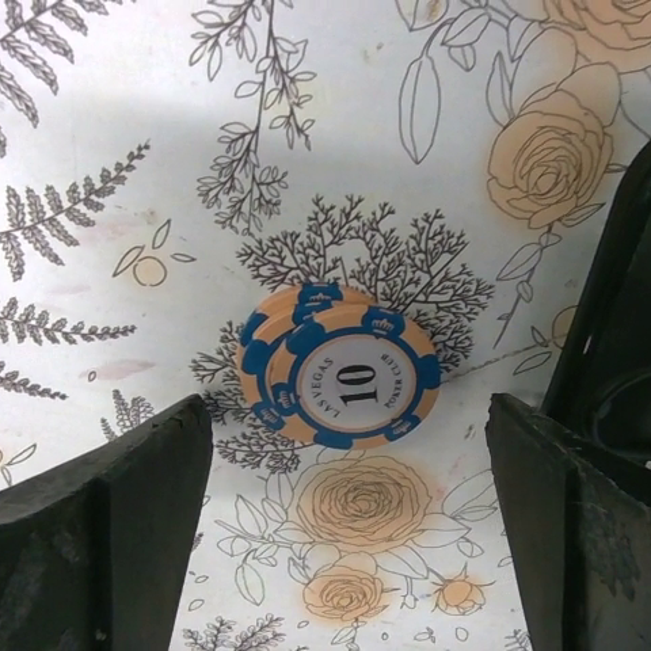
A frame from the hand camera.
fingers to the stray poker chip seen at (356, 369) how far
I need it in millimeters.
17 millimeters
